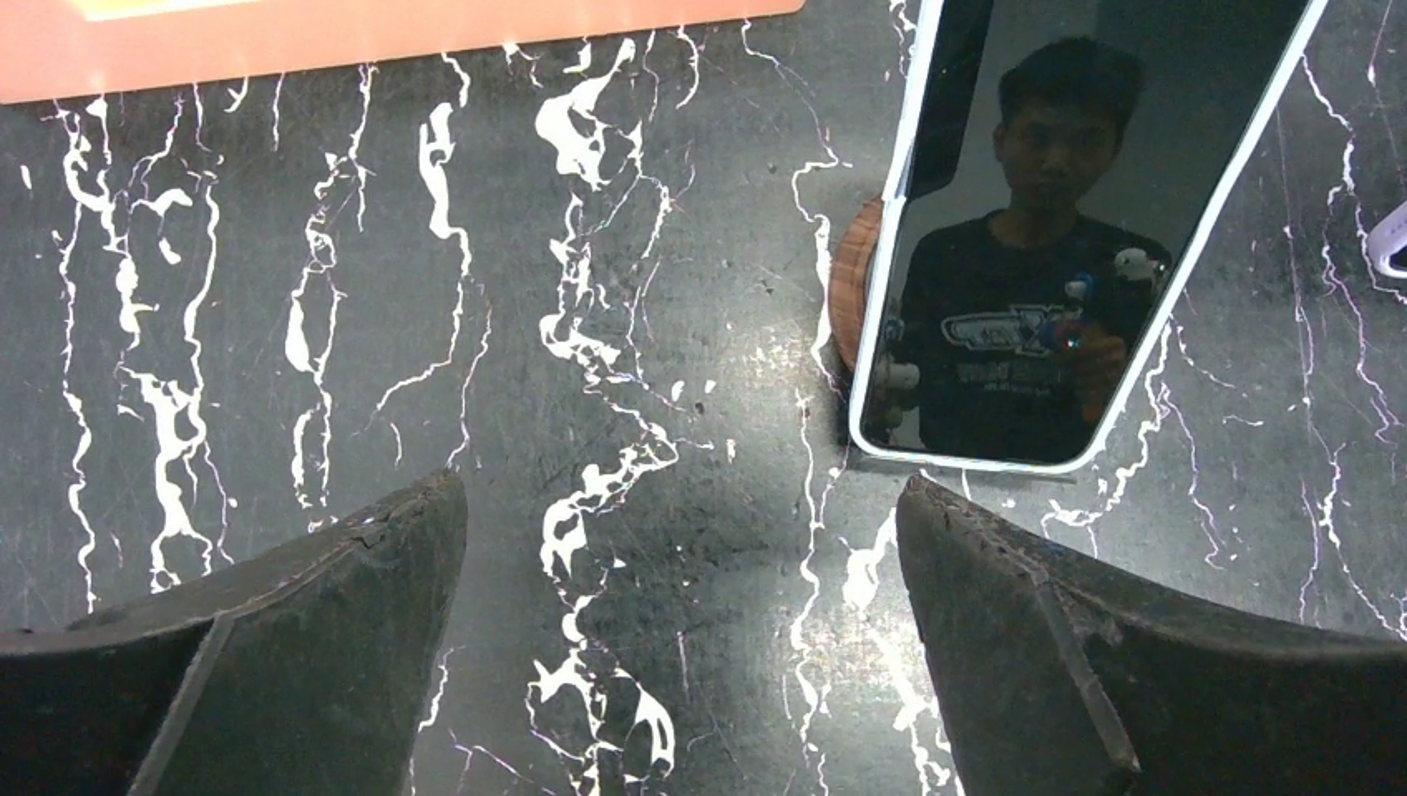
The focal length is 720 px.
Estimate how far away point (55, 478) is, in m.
0.274
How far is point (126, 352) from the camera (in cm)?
27.5
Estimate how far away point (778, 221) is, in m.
0.261
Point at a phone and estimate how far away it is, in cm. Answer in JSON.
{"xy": [1087, 111], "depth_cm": 15.7}
